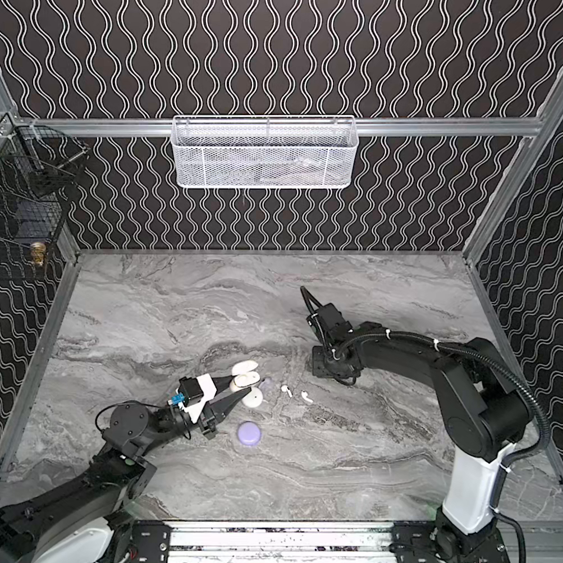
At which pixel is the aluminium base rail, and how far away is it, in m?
(286, 544), 0.772 m
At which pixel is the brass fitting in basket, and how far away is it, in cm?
(37, 248), 83.3 cm
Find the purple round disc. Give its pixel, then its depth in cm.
(248, 433), 88.6 cm
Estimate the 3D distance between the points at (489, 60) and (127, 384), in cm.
104.0
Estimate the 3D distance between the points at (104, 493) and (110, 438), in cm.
7.1
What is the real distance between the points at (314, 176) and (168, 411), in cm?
57.7
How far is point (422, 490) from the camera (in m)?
0.83
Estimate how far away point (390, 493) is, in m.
0.82
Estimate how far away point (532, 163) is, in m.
1.00
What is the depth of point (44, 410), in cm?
93.1
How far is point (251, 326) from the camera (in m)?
1.06
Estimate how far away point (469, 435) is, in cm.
51.6
